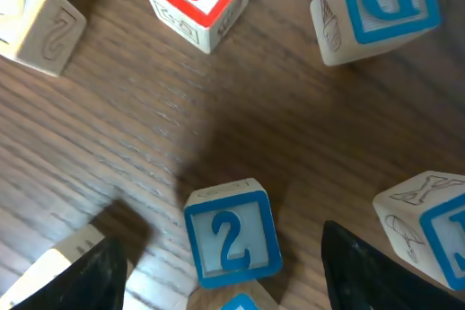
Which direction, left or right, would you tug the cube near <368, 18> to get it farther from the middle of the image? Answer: Right
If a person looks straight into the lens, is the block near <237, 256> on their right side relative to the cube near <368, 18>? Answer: Yes
